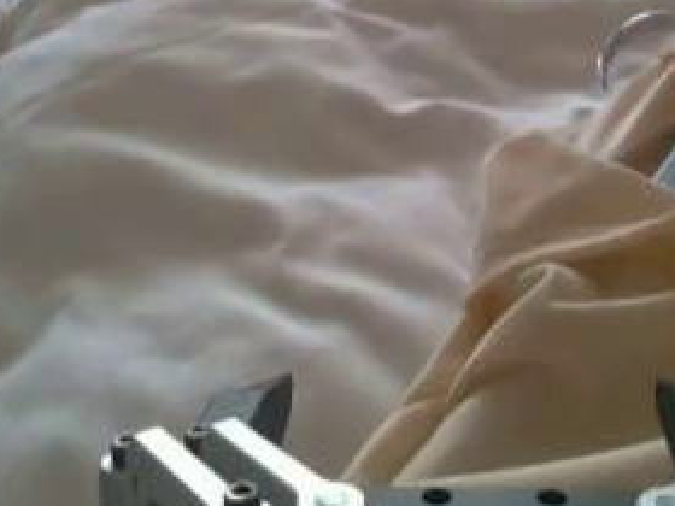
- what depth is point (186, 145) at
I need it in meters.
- 0.481 meters
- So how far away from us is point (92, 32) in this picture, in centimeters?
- 59.1 centimeters
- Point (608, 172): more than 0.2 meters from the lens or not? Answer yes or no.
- Yes
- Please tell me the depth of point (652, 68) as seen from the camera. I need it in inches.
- 15.5 inches
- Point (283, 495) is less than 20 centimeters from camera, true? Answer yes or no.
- Yes
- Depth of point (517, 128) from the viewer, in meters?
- 0.430 meters
